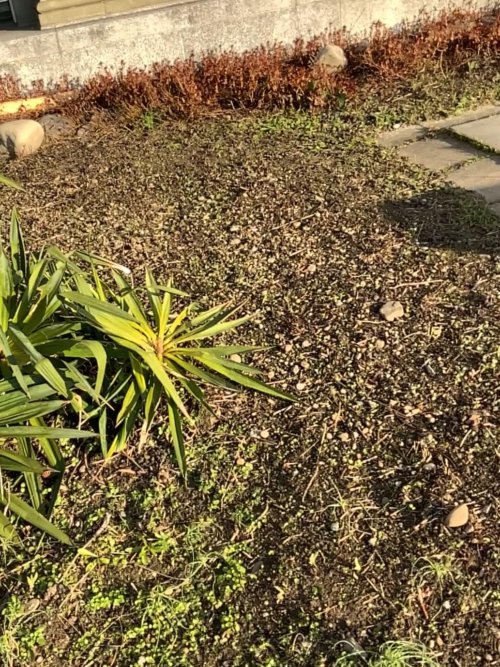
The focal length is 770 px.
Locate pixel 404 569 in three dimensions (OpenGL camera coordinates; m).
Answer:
(0.33, -0.51, -1.66)

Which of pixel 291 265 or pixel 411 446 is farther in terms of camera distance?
pixel 291 265

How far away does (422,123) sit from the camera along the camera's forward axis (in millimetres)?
4499

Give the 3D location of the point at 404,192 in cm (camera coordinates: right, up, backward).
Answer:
(70, 64, -353)

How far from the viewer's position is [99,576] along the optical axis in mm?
1757

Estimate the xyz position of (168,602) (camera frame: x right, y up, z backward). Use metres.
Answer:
(-0.18, -0.60, -1.68)

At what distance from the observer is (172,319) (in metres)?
2.36

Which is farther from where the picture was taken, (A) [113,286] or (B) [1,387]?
(A) [113,286]

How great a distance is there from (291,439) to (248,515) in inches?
11.2

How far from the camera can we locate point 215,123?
15.8 feet

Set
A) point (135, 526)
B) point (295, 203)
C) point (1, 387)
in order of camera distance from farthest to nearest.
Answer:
point (295, 203)
point (1, 387)
point (135, 526)

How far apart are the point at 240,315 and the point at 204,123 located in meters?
2.50

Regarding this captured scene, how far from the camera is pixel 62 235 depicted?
3.47 meters

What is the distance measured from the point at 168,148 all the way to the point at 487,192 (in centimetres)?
187

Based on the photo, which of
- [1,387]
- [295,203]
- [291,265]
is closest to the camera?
[1,387]

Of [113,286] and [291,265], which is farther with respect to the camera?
[291,265]

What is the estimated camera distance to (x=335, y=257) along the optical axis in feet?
9.87

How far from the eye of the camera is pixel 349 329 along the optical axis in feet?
8.25

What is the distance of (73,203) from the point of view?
3823 millimetres

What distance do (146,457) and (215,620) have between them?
0.57 m

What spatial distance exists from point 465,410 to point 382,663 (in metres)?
0.81

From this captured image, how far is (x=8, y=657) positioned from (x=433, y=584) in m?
0.91

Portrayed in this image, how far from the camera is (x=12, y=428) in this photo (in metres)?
2.06
